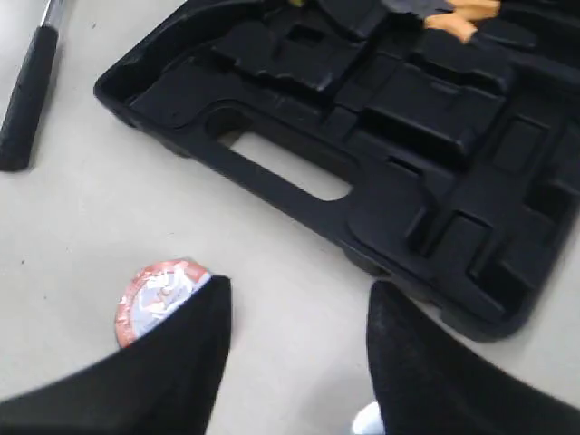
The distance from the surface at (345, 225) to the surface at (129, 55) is 17.9 cm.
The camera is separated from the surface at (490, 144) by 24.3 cm.
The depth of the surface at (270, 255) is 24.3 cm.
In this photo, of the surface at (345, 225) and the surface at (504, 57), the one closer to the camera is the surface at (345, 225).
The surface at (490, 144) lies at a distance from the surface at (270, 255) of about 13.3 cm.
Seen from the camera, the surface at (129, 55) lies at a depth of 28.7 cm.
